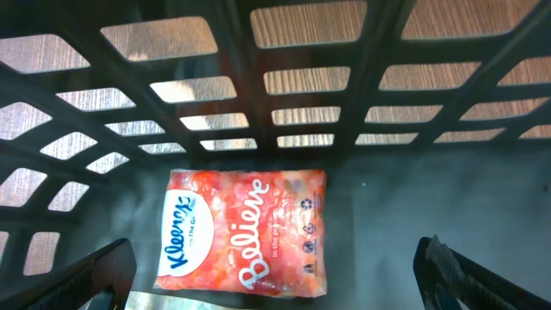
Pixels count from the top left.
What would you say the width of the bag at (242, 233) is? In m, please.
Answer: 0.05 meters
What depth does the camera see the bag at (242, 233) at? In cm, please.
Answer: 12 centimeters
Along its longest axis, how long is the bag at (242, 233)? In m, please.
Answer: 0.07 meters
